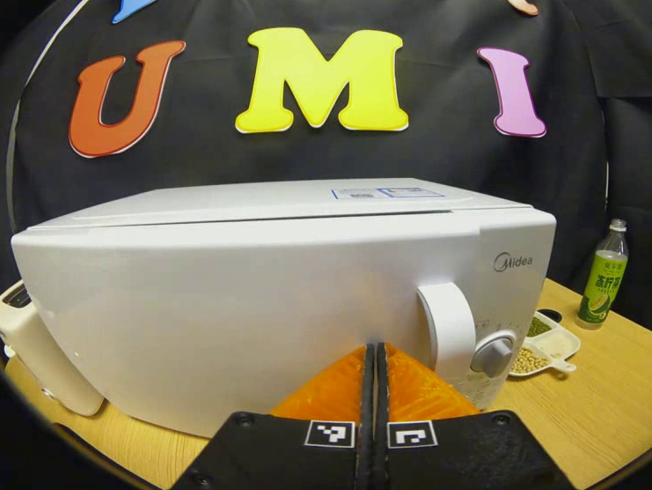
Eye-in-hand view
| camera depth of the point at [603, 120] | 0.453 metres |
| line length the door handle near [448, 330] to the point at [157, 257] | 0.143 metres |
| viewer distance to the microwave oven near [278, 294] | 0.128 metres |
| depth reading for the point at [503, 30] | 0.403 metres |
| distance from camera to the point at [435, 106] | 0.478 metres |
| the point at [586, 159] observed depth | 0.500 metres |
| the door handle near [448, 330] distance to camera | 0.117 metres |
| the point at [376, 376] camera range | 0.112 metres |
